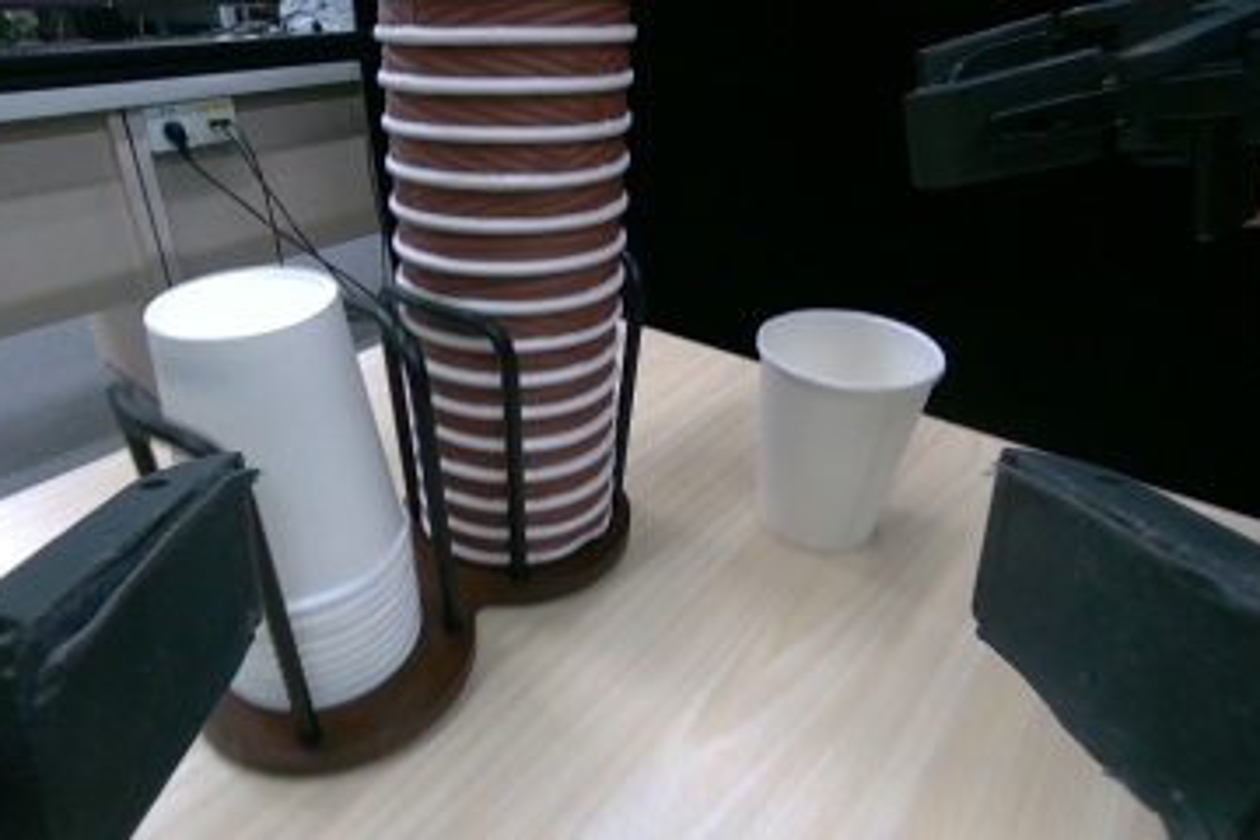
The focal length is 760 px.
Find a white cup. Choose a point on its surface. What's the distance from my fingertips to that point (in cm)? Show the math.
Where the fingertips would meet: pixel (621, 471), depth ≈ 11.4 cm
White cup: pixel (845, 425), depth ≈ 29.9 cm
Ahead = object depth - fingertip depth = 29.9 - 11.4 = 18.5 cm
Right of the fingertips ≈ 10.4 cm
Down from the fingertips ≈ -0.6 cm
Straight-line distance = sqrt(ahead^2 + right^2 + down^2) = sqrt(18.5^2 + 10.4^2 + (-0.6)^2) = 21.2 cm
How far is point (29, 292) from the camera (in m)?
1.39
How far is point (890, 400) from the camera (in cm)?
29.1
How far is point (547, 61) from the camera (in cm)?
22.6
